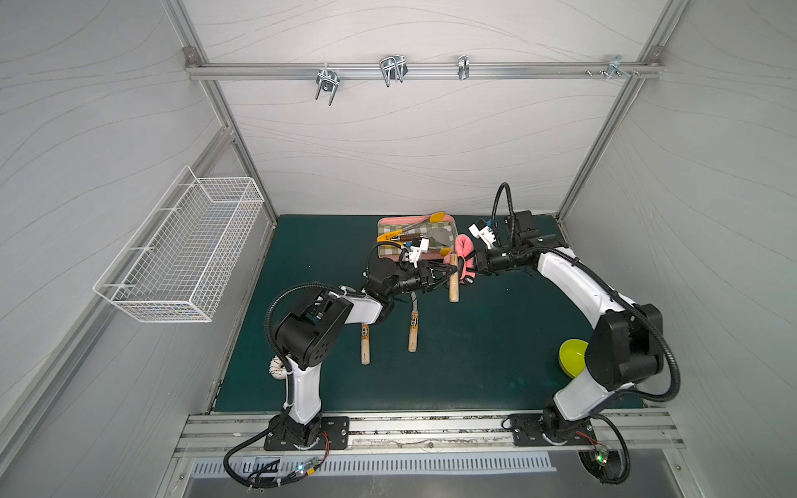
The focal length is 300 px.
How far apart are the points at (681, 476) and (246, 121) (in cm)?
148.8
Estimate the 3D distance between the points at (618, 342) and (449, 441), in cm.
48.4
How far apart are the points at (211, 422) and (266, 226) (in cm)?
70.2
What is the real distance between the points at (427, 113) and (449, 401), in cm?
83.3
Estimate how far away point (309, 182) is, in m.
1.15
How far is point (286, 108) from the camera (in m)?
0.92
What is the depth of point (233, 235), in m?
0.68
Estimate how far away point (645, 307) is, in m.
0.48
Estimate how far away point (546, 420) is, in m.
0.68
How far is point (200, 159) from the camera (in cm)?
82.0
